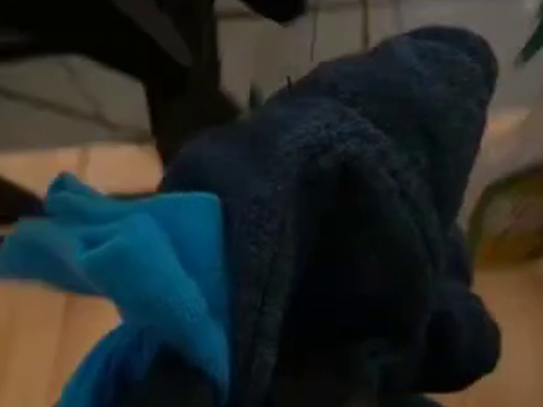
Question: Please verify whether the lens is less than 8 cm from point (417, 161).
Answer: No.

Question: Please report the distance between the lens and point (64, 308). In cm, please. Reply in plain English.
Answer: Roughly 59.1 cm.

Question: Guess how far point (502, 382) is from the lens. In cm, please. Reply in plain English.
Answer: That's 53.5 cm.

Question: Which is farther from the spot the photo was taken from, point (8, 357) or point (375, 190)? Reply in plain English.
Answer: I'd go with point (8, 357).

Question: From the camera, how far is point (205, 393), in cm? Reply in plain English.
Answer: Point (205, 393) sits about 7.4 cm away.

Question: Quick check: how far is point (375, 190) from point (502, 382), in cm? Reply in plain English.
Answer: Approximately 49.0 cm.

Question: I want to know how far point (64, 373) is from the camera. In cm, please. Reply in plain English.
Answer: About 53.6 cm from the camera.

